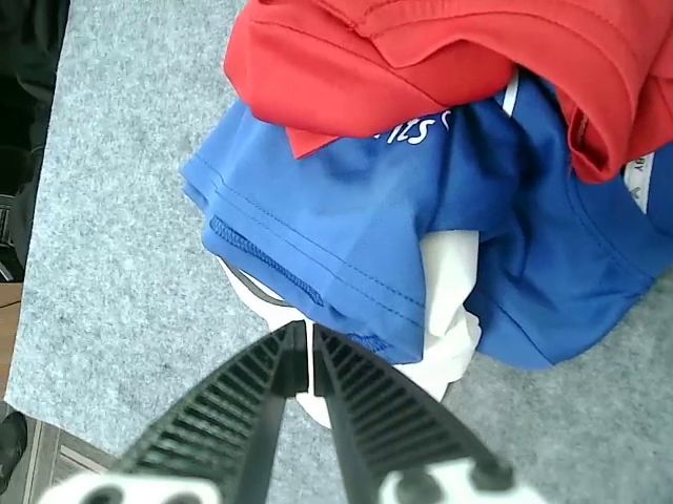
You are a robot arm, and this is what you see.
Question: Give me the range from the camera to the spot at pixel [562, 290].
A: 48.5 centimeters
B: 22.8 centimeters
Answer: B

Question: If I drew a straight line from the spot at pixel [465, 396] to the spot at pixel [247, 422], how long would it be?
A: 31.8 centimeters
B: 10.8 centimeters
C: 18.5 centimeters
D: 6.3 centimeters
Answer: C

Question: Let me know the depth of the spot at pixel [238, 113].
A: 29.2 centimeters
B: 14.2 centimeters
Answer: A

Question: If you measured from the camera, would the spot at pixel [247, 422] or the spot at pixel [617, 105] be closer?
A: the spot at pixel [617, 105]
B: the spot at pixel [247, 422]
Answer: B

